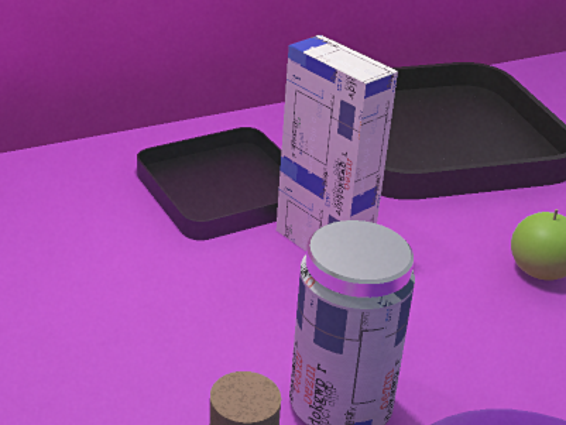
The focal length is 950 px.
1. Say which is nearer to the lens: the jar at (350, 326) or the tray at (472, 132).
The jar is nearer.
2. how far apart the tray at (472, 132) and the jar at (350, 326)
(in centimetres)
I'd say 50.9 centimetres.
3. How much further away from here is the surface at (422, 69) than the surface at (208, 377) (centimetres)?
Around 41.9 centimetres deeper.
